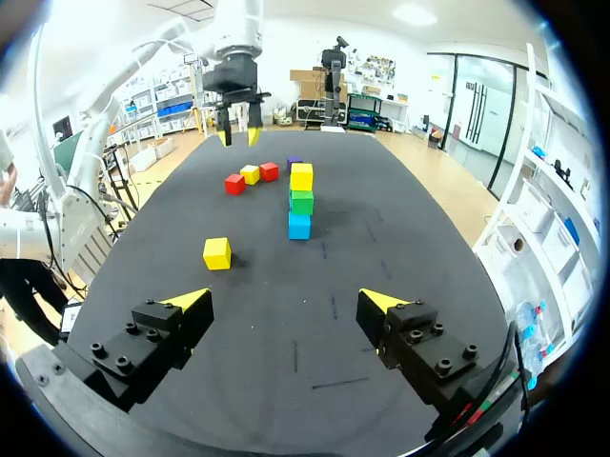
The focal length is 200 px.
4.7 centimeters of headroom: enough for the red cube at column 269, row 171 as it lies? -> yes
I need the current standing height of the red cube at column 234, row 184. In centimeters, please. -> 3 centimeters
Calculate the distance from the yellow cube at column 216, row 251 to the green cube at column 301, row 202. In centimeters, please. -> 13 centimeters
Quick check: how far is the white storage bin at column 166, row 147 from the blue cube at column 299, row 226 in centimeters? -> 351 centimeters
